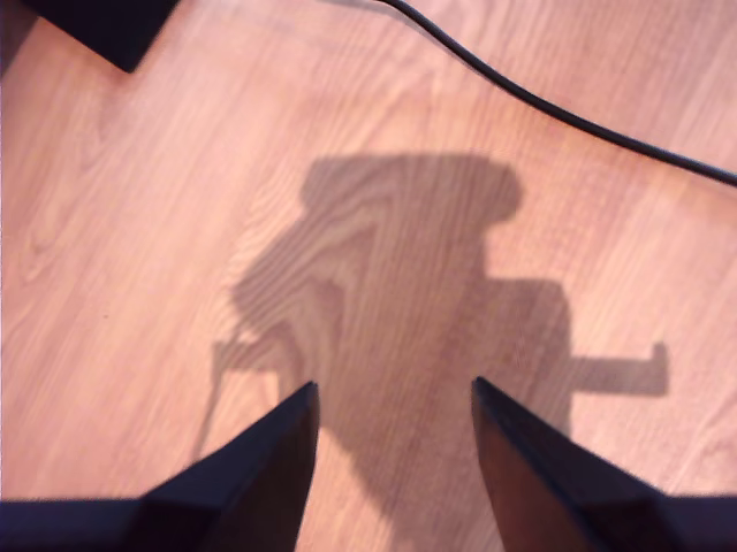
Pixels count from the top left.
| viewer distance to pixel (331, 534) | 0.23 meters |
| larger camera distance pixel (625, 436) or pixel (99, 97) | pixel (99, 97) |
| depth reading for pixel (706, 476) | 0.19 meters |
